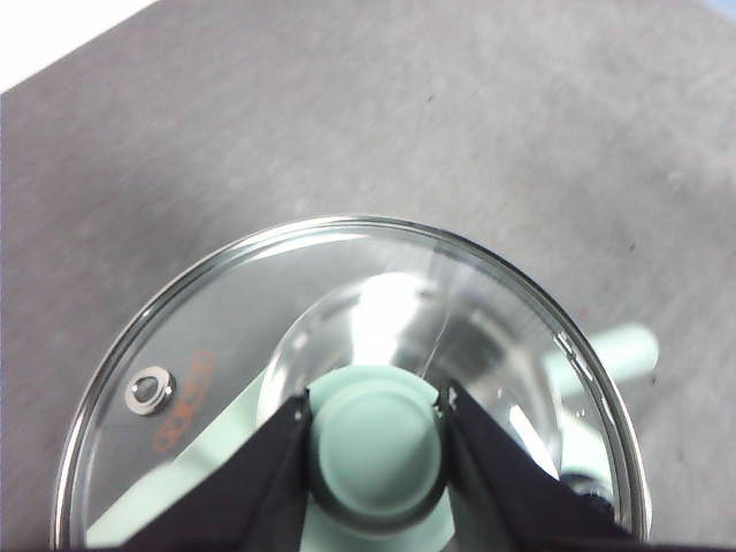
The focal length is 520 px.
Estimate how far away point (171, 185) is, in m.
0.462
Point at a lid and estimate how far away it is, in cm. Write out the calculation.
Location: (300, 301)
Edge pixels: (91, 383), (611, 383)
Apparent size = 611 - 91 = 520 px
Physical size: about 14.6 cm
Distance = focal length * physical size / apparent size = 520 * 14.6 / 520 = 14.6 cm
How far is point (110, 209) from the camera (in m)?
0.447
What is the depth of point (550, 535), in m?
0.068
